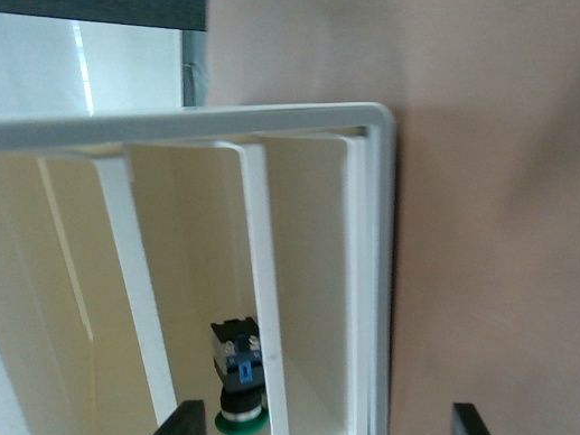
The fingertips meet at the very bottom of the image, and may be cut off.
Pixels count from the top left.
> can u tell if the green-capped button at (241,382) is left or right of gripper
Left
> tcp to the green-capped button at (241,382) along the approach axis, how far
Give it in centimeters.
Around 13.2 cm
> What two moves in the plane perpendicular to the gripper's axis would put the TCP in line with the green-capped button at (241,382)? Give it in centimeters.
Left: 6.8 cm, down: 3.1 cm
